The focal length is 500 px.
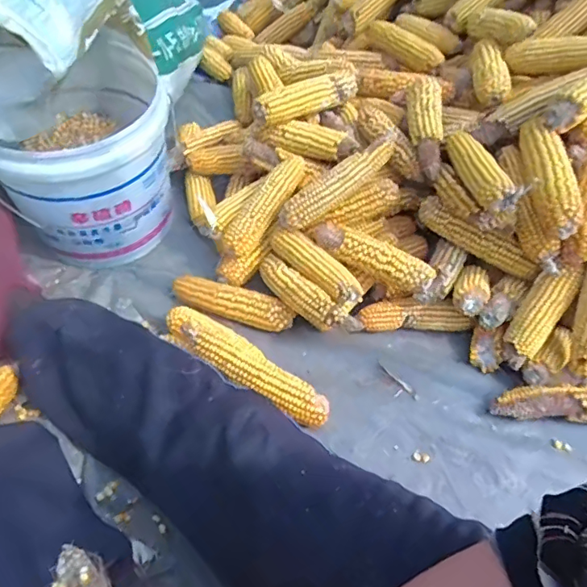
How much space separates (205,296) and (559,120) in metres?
0.538

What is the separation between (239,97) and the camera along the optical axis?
0.992 metres

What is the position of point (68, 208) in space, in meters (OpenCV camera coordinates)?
(-0.303, -0.114, 0.674)

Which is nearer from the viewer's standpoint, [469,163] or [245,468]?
[245,468]

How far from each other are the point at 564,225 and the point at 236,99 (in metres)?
0.667

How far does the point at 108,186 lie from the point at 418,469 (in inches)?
21.45

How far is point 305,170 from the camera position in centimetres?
79.2

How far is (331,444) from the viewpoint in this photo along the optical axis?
25.66 inches

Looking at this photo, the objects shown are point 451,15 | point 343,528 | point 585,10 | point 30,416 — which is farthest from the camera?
point 451,15

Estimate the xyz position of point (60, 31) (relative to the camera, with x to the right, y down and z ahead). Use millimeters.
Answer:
(-241, -270, 517)

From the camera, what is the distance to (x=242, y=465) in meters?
0.480

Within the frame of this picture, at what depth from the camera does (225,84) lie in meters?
1.100

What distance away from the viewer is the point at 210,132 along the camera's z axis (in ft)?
2.995

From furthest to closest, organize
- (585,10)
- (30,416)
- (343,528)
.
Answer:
(585,10), (30,416), (343,528)

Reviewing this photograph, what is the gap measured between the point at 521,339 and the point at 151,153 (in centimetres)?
55.9

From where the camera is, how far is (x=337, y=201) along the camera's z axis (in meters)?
0.742

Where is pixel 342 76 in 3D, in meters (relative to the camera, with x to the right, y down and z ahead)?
(0.079, -0.352, 0.811)

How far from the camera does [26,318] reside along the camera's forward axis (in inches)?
25.44

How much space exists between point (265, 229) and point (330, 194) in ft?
0.363

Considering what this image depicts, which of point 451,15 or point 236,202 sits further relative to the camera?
point 451,15

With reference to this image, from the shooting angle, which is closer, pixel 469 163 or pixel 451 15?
pixel 469 163

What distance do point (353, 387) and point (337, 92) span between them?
0.466 metres

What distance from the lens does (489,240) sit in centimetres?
70.5
